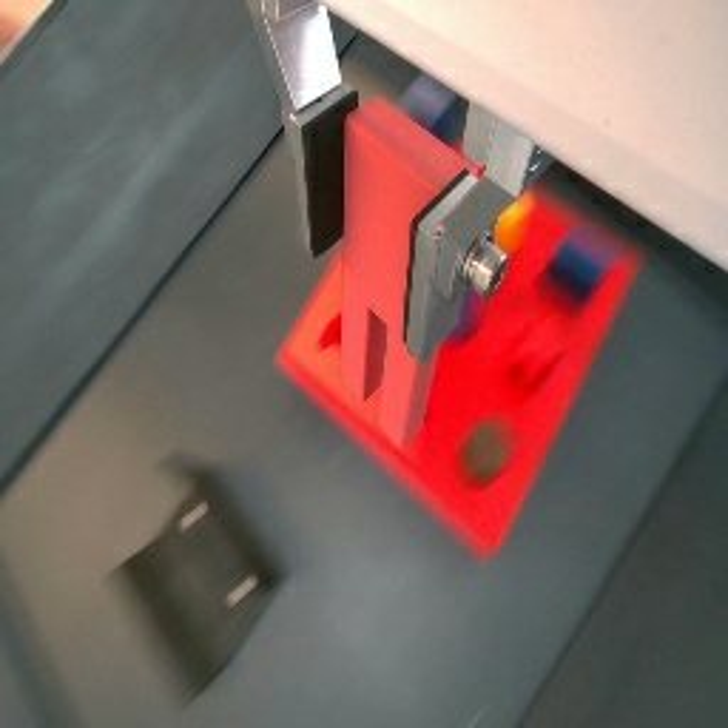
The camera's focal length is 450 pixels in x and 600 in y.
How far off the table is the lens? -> 0.434 m
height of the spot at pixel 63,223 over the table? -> 0.075 m
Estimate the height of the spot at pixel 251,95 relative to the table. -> 0.033 m
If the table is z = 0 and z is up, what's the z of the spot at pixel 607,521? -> 0.000 m
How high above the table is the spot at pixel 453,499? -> 0.050 m
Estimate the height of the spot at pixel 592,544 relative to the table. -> 0.000 m
